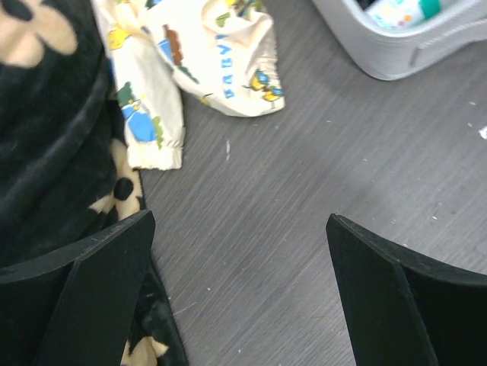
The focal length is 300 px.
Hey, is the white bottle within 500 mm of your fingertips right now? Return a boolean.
True
